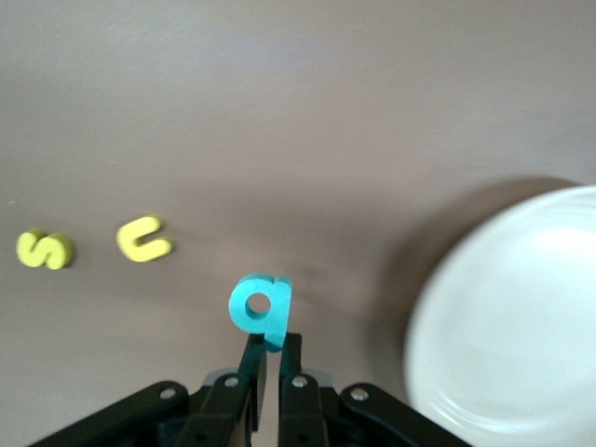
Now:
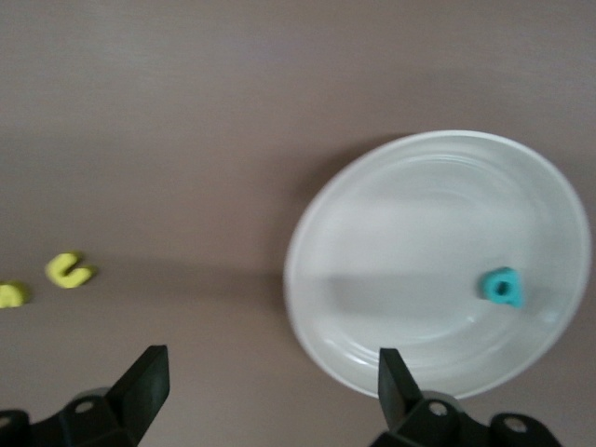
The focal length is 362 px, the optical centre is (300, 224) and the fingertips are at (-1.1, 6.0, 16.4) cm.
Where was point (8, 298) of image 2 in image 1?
[46, 256]
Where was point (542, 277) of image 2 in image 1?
out of view
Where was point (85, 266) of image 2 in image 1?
[165, 239]
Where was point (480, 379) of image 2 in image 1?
out of view
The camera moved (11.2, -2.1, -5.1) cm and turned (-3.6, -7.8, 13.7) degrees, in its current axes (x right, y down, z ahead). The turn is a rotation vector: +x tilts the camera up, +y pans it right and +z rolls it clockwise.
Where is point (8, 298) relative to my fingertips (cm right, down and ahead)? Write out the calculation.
Same point in image 1: (46, 256)
Lens distortion: small
With the camera's turn undone = (46, 256) rotated by (3.6, 7.8, -13.7) degrees = (125, 280)
Disparity in x = 125 - 8 = 117 px
Pixels from centre = 125 - 300 = -175 px
Depth = (focal length * move right - pixels from centre * move ahead) / disparity = (362 * 11.2 - (-175) * (-5.1)) / 117 = (4054.4 - 892.5) / 117 = 3161.9 / 117 = 27.0 cm
Right of the camera: about -22.1 cm
Down from the camera: about 5.6 cm
From the fingertips = (right, down, depth) - fingertips = (-22.1, 5.6, 27.0) - (-1.1, 6.0, 16.4) = (-21.0, -0.4, 10.6) cm
Between the fingers? no
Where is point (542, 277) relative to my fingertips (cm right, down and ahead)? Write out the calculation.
Same point in image 1: out of view, so can't triangulate
Depth: about 25.5 cm
Right of the camera: about 17.3 cm
Down from the camera: about 3.7 cm
From the fingertips = (right, down, depth) - fingertips = (17.3, 3.7, 25.5) - (-1.1, 6.0, 16.4) = (18.4, -2.3, 9.1) cm
Between the fingers? no
